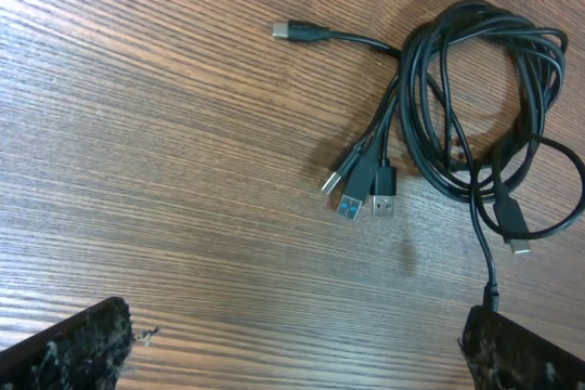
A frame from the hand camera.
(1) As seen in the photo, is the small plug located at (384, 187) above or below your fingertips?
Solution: above
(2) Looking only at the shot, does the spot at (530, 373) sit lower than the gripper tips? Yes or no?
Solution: yes
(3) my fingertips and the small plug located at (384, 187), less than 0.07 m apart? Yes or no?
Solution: no
